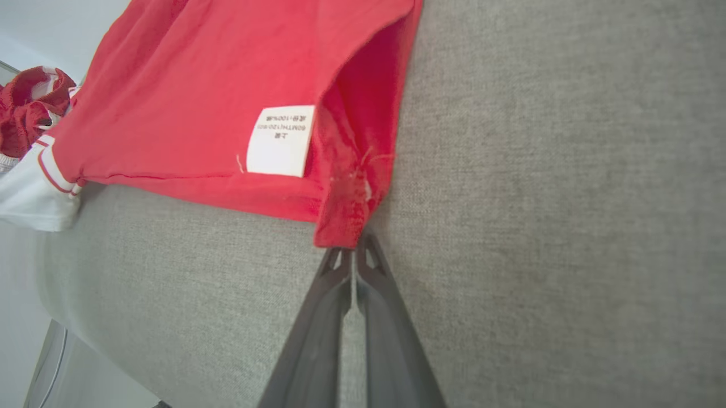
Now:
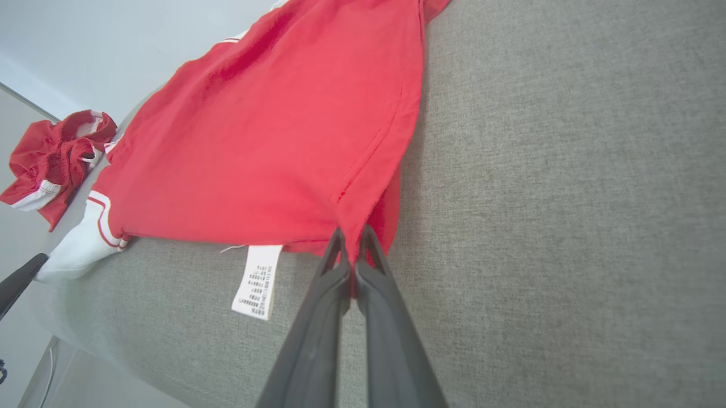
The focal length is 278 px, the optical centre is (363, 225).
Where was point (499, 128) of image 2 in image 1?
[537, 110]
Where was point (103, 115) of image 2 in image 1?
[57, 72]
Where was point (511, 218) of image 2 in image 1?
[547, 262]
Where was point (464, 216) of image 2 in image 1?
[476, 250]
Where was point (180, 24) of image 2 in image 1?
out of view
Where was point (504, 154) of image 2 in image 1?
[542, 155]
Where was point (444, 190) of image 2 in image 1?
[448, 206]
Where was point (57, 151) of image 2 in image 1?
[10, 118]
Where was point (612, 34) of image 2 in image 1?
out of view
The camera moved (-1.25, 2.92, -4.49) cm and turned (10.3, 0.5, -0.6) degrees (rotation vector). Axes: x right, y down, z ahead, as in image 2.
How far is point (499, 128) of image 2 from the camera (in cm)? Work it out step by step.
Same point in image 1: (537, 110)
Lens distortion: small
Without the rotation = (537, 110) rotated by (-10.3, -0.5, 0.6) degrees = (525, 167)
Shift in y = 167 - 128 = 39 px
Pixels from centre = 167 - 225 = -58 px
Depth = (focal length * move down - pixels from centre * move ahead) / shift = (278 * 2.92 - (-58) * (-4.49)) / 39 = (811.76 - 260.42) / 39 = 551.34 / 39 = 14.1 cm
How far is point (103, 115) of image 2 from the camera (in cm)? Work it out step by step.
Same point in image 1: (57, 72)
Lens distortion: too large to triangulate
Estimated depth: about 49.0 cm
